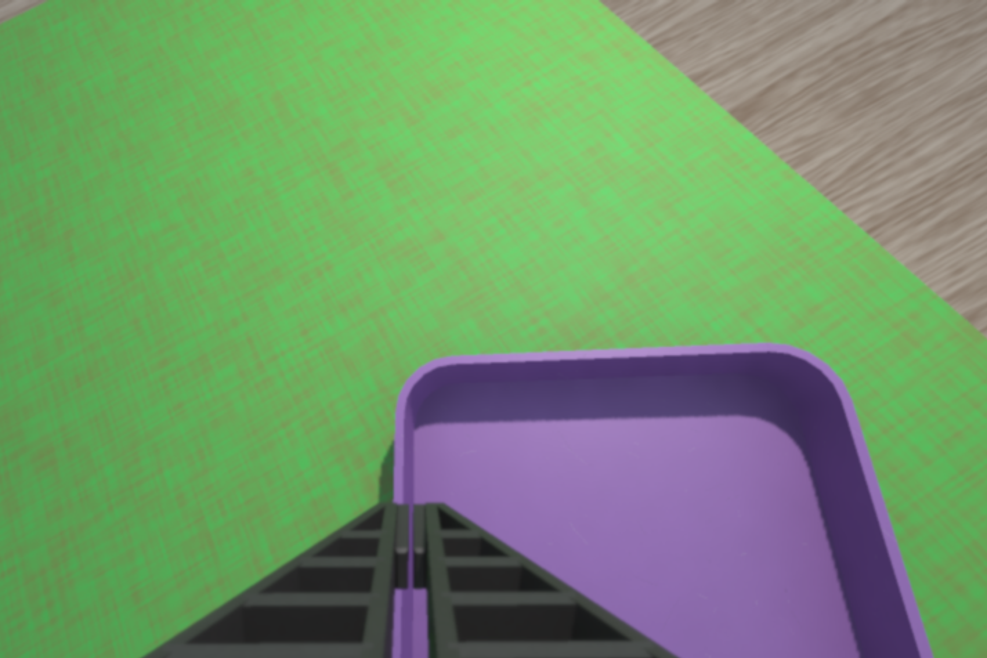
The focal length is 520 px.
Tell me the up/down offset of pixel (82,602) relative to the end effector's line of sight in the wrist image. down by 10.1 cm
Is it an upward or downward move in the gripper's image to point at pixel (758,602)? down
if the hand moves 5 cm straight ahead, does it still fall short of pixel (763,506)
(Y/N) Y
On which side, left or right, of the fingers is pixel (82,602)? left
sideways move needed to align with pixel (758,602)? right by 12.4 cm
